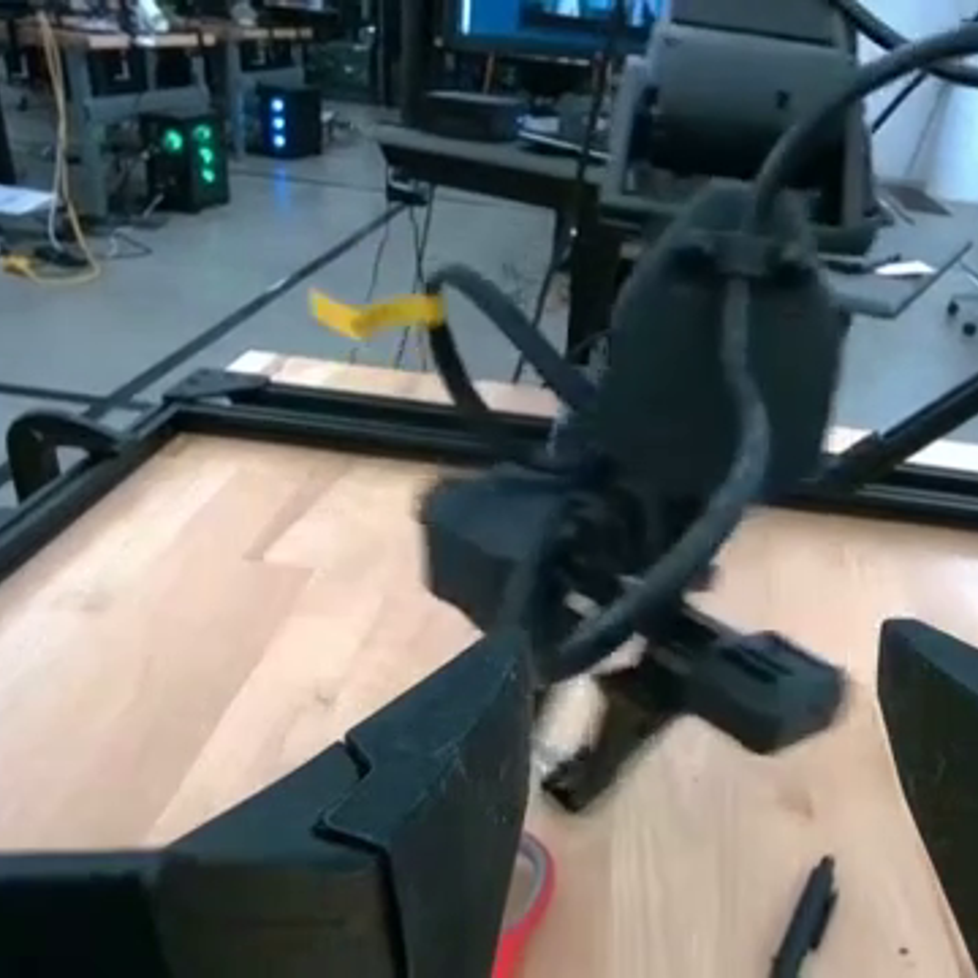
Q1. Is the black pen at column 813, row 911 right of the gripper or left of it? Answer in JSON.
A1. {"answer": "right"}

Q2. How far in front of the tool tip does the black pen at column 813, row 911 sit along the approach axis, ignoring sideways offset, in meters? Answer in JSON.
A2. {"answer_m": 0.177}

